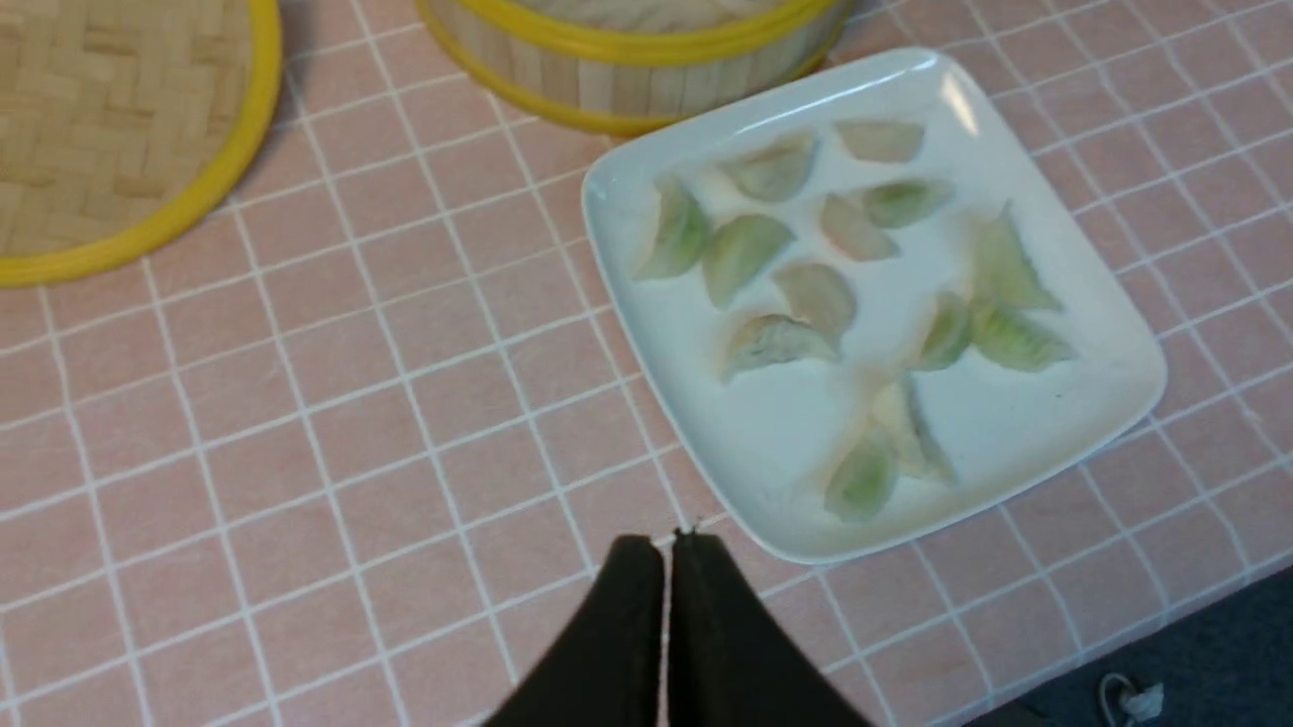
What's the dumpling seen at (770, 173)'s width?
0.029 m
